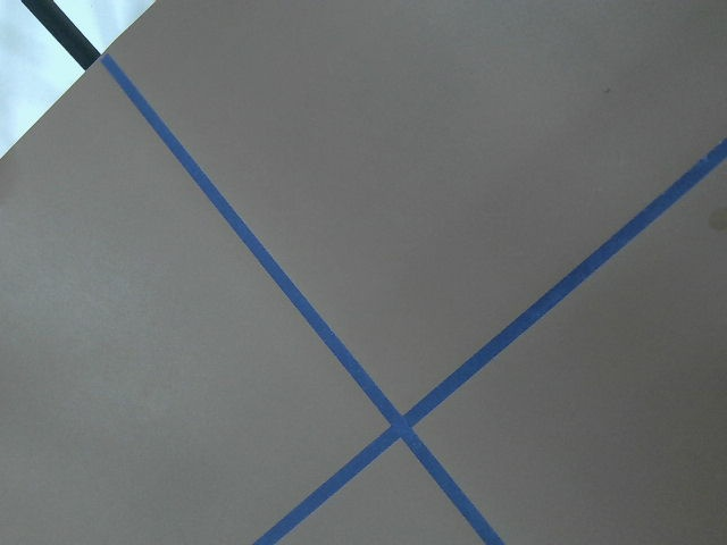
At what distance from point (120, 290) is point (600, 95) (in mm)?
388

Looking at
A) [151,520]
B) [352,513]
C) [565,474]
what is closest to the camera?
[565,474]

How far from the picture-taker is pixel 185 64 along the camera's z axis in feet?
1.42

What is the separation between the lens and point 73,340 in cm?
43.1

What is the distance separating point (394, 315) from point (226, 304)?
13.0 cm

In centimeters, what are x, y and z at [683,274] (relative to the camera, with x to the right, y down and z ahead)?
(20.5, -0.1, 33.9)

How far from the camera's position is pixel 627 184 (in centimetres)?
35.2

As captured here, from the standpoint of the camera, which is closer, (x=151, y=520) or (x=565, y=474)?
(x=565, y=474)

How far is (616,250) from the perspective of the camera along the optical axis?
0.35 meters

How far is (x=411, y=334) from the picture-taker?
1.221 feet

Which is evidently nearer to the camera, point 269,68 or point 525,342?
point 525,342

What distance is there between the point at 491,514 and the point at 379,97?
0.30 m

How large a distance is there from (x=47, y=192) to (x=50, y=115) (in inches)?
2.71

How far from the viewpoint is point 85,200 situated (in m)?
0.44

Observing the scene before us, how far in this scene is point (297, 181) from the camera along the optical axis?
1.320 ft

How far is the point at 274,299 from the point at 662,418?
274 mm

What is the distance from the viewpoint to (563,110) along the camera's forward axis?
0.36 meters

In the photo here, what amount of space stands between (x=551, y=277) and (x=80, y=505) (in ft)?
1.30

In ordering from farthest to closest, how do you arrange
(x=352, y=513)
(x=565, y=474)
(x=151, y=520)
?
(x=151, y=520), (x=352, y=513), (x=565, y=474)

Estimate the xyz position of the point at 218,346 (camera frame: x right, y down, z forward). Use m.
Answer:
(-0.111, 0.054, 0.403)

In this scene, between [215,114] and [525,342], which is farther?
[215,114]

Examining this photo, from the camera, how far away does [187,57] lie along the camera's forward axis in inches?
17.08

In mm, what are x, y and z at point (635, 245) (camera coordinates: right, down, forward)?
(178, -20, 347)
